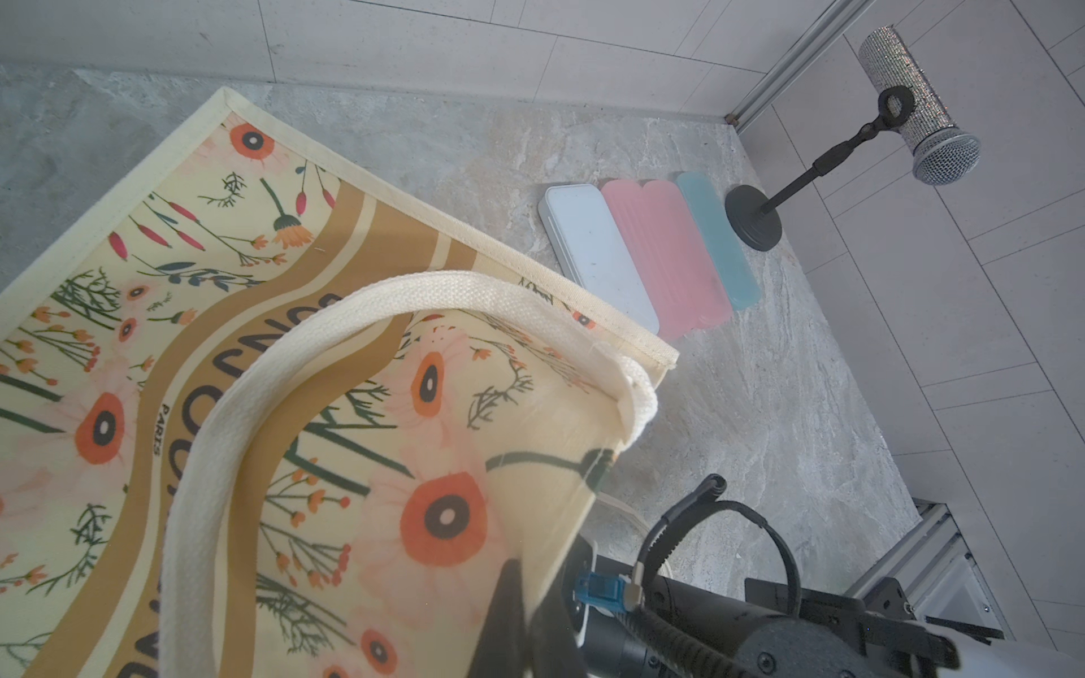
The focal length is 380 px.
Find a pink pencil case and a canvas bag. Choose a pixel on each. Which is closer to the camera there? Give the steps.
Pink pencil case: pixel (657, 227), depth ~ 53.3 cm
Canvas bag: pixel (141, 342), depth ~ 21.3 cm
Compare the depths: 21.3 < 53.3
Answer: canvas bag
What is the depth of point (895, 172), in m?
0.59
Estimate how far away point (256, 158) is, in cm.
26.1
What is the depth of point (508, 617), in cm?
7.5
